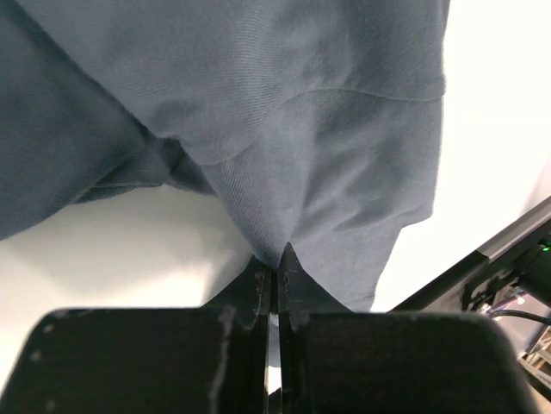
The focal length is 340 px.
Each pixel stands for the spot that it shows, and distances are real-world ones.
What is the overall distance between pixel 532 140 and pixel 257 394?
28.9cm

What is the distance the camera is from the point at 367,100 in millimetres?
143

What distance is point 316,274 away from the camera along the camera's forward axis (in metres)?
0.192

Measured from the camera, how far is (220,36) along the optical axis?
0.097 metres

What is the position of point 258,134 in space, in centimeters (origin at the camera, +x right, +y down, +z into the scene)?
(-0.6, -2.3, 11.5)

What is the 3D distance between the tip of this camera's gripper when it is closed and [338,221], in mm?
42

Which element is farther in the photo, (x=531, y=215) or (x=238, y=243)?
(x=531, y=215)

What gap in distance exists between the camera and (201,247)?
14.6 centimetres

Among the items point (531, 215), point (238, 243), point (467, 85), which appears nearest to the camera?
point (238, 243)

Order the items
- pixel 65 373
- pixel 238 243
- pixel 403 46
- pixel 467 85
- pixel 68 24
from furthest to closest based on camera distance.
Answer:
pixel 467 85
pixel 238 243
pixel 403 46
pixel 68 24
pixel 65 373

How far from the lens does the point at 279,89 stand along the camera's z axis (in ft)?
0.386

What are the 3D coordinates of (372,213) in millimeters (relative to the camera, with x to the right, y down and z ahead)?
(52, 6, 181)

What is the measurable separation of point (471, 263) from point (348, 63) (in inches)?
10.82

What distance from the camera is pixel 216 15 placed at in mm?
94

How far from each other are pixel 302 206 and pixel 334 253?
0.173 ft

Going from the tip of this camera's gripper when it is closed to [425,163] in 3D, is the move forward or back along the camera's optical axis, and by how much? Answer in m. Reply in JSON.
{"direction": "forward", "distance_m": 0.026}

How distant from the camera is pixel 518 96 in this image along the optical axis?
21.4 cm

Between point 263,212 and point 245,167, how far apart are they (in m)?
0.019

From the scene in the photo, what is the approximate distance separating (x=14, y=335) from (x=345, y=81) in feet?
0.526

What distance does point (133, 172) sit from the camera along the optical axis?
11.0 cm

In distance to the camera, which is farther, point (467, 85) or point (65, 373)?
point (467, 85)

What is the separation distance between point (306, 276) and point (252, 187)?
3.7 cm

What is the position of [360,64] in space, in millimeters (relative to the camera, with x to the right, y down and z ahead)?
(33, -55, 133)

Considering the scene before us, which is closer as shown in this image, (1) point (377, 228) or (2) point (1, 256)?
(2) point (1, 256)

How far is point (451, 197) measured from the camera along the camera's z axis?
0.235 meters

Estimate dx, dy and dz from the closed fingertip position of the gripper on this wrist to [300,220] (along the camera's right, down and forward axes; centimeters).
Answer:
(1.3, -1.0, 0.6)

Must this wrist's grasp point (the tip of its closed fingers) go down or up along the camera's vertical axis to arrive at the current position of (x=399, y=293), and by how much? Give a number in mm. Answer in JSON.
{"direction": "down", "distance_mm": 56}
